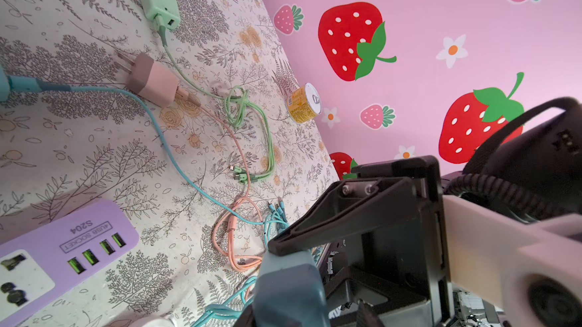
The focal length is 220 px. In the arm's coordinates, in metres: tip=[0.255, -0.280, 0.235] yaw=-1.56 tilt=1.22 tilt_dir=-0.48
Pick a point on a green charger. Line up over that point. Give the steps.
Green charger: at (158, 2)
Spot straight below the gripper: (120, 321)
Error right in the image ≈ -0.088 m (as if seen from straight overhead; perspective puts the point's pixel right of the landing spot)
Error up in the image ≈ 0.353 m
Image right, in the arm's axes = (cos(yaw), sin(yaw)) = (cos(-1.56), sin(-1.56)) = (0.011, -1.000)
Image up, in the arm's axes = (-sin(yaw), cos(yaw)) = (1.000, 0.011)
Move = error right × image right + error up × image up = -0.088 × (0.011, -1.000) + 0.353 × (1.000, 0.011) = (0.352, 0.092) m
Target = tip + move = (0.255, -0.280) + (0.352, 0.092) = (0.607, -0.188) m
Length of the move = √(0.352² + 0.092²) = 0.364 m
Already lined up (within 0.02 m)? 0.364 ≥ 0.02, so no
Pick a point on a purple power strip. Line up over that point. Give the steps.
Purple power strip: at (62, 251)
Spot straight below the gripper: (120, 321)
Error right in the image ≈ -0.064 m
Error up in the image ≈ 0.046 m
Image right, in the arm's axes = (cos(yaw), sin(yaw)) = (cos(-1.56), sin(-1.56)) = (0.011, -1.000)
Image up, in the arm's axes = (-sin(yaw), cos(yaw)) = (1.000, 0.011)
Move = error right × image right + error up × image up = -0.064 × (0.011, -1.000) + 0.046 × (1.000, 0.011) = (0.045, 0.065) m
Target = tip + move = (0.255, -0.280) + (0.045, 0.065) = (0.300, -0.215) m
Length of the move = √(0.045² + 0.065²) = 0.079 m
Already lined up (within 0.02 m)? 0.079 ≥ 0.02, so no
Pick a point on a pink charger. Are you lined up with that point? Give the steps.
Pink charger: at (151, 80)
Spot straight below the gripper: (120, 321)
Error right in the image ≈ -0.059 m (as if seen from straight overhead; perspective puts the point's pixel right of the landing spot)
Error up in the image ≈ 0.237 m
Image right, in the arm's axes = (cos(yaw), sin(yaw)) = (cos(-1.56), sin(-1.56)) = (0.011, -1.000)
Image up, in the arm's axes = (-sin(yaw), cos(yaw)) = (1.000, 0.011)
Move = error right × image right + error up × image up = -0.059 × (0.011, -1.000) + 0.237 × (1.000, 0.011) = (0.236, 0.062) m
Target = tip + move = (0.255, -0.280) + (0.236, 0.062) = (0.491, -0.218) m
Length of the move = √(0.236² + 0.062²) = 0.244 m
Lined up (within 0.02 m)? 0.244 ≥ 0.02, so no
